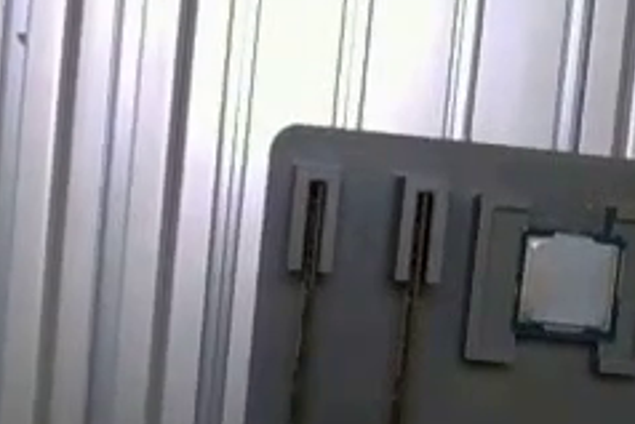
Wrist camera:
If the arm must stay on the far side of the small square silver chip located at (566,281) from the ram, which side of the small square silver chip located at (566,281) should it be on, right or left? right
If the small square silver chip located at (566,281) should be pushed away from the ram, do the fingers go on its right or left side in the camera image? left
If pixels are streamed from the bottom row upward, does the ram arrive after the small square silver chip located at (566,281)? no
